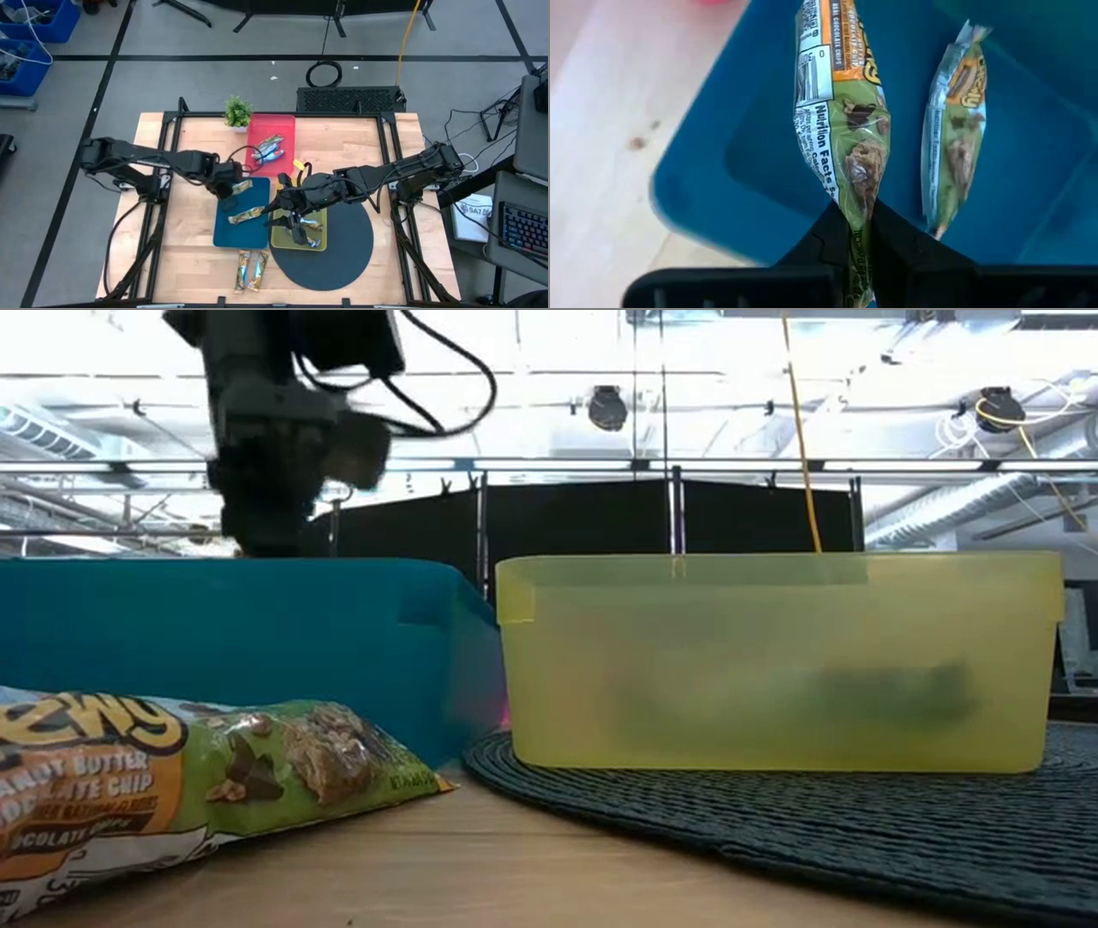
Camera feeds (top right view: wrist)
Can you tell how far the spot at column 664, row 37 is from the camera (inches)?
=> About 6.3 in
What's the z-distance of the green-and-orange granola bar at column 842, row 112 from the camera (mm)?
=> About 87 mm
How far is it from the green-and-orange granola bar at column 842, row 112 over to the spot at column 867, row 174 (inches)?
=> About 0.8 in
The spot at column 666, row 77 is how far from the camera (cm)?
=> About 16.2 cm
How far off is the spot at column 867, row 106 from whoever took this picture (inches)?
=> About 3.5 in
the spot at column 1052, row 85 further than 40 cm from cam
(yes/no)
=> No
